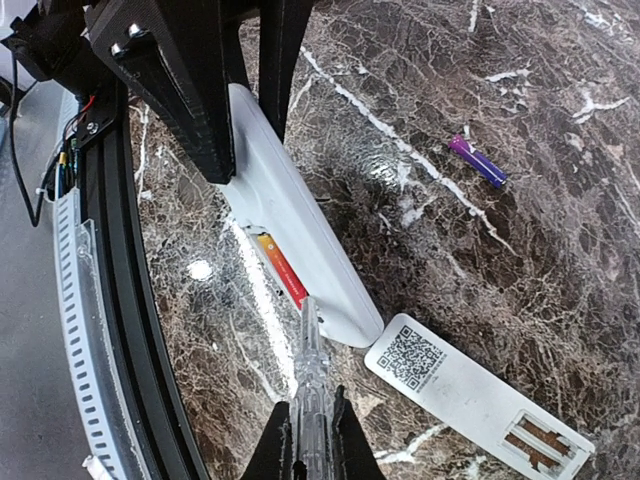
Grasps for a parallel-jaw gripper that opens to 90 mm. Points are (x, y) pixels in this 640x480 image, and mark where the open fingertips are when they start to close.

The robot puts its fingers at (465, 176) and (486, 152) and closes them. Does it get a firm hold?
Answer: Yes

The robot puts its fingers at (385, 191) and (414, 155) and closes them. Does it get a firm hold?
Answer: No

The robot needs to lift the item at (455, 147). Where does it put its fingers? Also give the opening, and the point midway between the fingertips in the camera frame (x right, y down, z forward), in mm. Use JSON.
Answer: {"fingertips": [[461, 180], [490, 149]], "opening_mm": 32, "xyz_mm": [106, -49, 198]}

